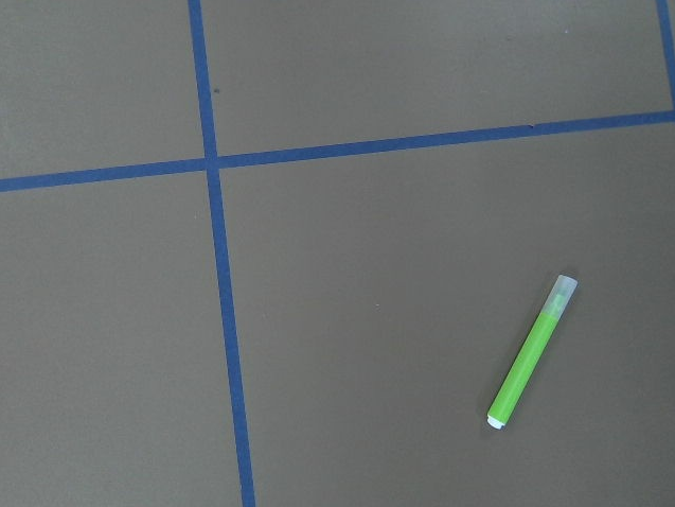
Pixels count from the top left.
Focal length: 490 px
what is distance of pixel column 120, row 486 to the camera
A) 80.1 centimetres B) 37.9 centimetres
B
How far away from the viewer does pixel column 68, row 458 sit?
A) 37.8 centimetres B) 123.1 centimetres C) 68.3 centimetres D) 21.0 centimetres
A
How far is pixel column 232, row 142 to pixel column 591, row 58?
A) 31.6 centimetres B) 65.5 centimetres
A
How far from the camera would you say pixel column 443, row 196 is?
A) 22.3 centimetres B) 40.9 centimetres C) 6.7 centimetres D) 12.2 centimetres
B
